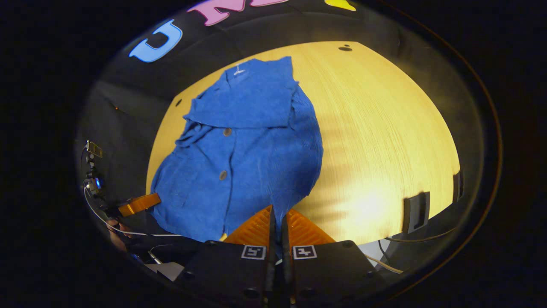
> How far is the point at (189, 153) from me, looking through this camera, in centimeters? Number only.
30.5
> Can you tell how far the point at (360, 126) is from the camera, in centimeters? Number only.
20.4
> Taking the point at (193, 203) as the closer one, how much farther is the point at (187, 77), in centimeters? Number only.
26.6
> The point at (177, 101) or the point at (262, 149): which one is farther away from the camera?
point at (177, 101)
> how far apart the point at (262, 149) and the point at (360, 126)
Measure in centimeters. Number only.
18.4
> Along the viewing direction, how far away is the point at (390, 126), in centimeters? Number only.
18.0
